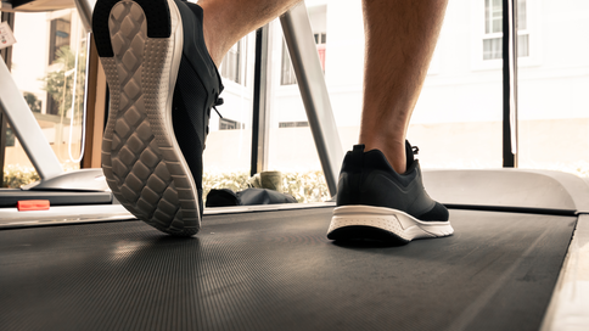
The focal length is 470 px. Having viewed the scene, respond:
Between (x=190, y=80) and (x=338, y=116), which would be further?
(x=338, y=116)

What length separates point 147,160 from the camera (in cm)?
61

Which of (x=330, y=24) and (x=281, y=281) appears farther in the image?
(x=330, y=24)

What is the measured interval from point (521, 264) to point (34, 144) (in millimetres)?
2284

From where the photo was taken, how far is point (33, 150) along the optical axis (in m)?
2.22

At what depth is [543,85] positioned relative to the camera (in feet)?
10.4

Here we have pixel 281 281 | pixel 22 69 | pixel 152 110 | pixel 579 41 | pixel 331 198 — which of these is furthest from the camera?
pixel 22 69

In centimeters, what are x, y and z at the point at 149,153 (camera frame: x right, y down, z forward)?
(-19, -2, 60)

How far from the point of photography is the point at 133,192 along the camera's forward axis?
63cm

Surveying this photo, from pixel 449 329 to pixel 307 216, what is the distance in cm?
98

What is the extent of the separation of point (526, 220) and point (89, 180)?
1894 mm

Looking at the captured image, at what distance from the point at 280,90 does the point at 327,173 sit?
2.28 metres

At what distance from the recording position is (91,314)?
0.30 metres

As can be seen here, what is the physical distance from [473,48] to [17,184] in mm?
3876

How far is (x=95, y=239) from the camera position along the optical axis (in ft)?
2.29

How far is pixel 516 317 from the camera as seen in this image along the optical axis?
32 cm

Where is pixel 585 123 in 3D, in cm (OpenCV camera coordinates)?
(185, -27, 308)

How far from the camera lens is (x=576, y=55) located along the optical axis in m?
3.12

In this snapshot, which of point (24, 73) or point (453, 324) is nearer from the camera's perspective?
point (453, 324)

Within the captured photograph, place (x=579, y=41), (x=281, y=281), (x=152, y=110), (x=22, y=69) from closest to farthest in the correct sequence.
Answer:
(x=281, y=281), (x=152, y=110), (x=579, y=41), (x=22, y=69)

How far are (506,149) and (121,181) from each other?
2444 millimetres

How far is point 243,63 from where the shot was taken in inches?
168

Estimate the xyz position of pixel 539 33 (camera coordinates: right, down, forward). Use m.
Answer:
(1.64, -0.89, 3.22)
